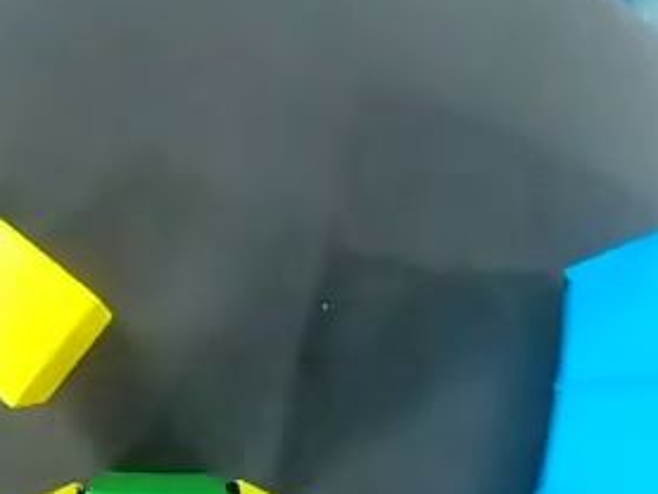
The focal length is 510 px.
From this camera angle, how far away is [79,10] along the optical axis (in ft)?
0.45

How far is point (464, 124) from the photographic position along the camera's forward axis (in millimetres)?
159

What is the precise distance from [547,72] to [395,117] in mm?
81

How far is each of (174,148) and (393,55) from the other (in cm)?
7.9

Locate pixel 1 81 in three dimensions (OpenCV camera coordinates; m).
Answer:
(-0.094, -0.054, 0.123)

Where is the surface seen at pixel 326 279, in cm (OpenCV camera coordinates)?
(-0.1, 0.8, 13.2)

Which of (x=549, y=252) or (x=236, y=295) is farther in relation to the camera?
(x=549, y=252)

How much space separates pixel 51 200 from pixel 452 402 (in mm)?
123

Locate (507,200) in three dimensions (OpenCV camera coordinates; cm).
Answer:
(5.9, -1.6, 15.6)

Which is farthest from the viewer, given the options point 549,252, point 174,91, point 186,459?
point 549,252

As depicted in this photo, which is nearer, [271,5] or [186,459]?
[186,459]

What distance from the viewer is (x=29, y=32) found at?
129mm

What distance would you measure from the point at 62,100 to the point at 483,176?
0.13 metres

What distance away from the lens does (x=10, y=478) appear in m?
0.10

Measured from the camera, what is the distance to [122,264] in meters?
0.12

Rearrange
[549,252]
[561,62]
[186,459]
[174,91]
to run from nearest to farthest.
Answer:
[186,459], [174,91], [549,252], [561,62]

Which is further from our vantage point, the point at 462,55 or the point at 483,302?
the point at 462,55

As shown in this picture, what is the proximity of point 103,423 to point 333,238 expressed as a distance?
0.252 feet

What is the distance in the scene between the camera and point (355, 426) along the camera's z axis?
125mm

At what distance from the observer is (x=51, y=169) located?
120mm

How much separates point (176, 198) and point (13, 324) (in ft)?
0.18

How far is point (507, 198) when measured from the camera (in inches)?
6.16

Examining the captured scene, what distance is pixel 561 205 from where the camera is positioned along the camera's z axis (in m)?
0.16
